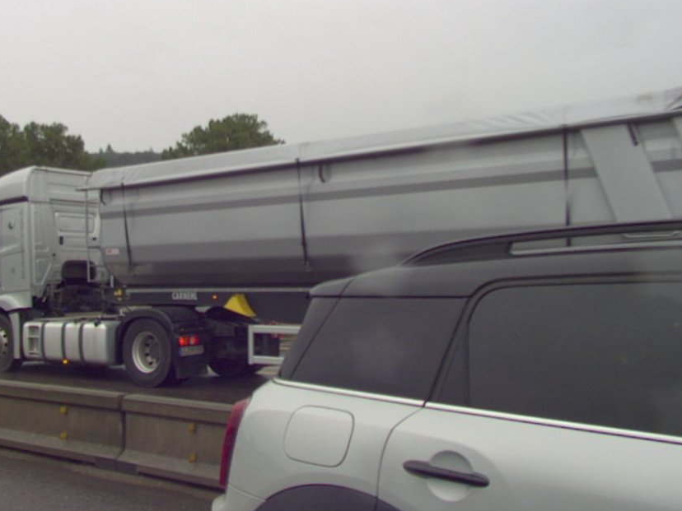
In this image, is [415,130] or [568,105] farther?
[415,130]

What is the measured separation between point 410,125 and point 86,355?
6.28 m

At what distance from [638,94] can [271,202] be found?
4490 mm

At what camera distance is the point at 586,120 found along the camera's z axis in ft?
28.6

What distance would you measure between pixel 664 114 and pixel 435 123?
92.5 inches

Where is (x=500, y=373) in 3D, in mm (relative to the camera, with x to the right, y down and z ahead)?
(647, 480, 3540)

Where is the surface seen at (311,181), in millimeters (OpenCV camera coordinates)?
(-389, -899, 10367)

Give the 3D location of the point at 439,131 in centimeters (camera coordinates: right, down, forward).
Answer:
(106, -134, 946)

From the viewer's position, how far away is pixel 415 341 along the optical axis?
2.46 metres

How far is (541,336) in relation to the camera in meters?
2.28

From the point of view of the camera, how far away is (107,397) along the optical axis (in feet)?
39.9

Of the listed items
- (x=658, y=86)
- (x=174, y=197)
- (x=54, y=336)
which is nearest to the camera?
(x=658, y=86)

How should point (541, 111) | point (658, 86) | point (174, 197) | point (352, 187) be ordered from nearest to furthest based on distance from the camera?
1. point (658, 86)
2. point (541, 111)
3. point (352, 187)
4. point (174, 197)

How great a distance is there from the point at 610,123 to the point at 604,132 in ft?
0.33

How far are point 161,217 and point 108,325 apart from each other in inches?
75.1

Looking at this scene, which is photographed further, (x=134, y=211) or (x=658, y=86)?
(x=134, y=211)

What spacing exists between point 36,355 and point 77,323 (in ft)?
3.64

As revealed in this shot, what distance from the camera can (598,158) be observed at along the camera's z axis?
28.0ft

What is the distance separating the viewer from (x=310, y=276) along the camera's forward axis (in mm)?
2750

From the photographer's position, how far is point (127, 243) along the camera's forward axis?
40.8ft

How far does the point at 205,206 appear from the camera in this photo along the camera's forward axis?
11340 mm

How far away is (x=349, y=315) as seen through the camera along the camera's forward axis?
280cm

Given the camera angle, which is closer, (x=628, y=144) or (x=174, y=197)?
(x=628, y=144)
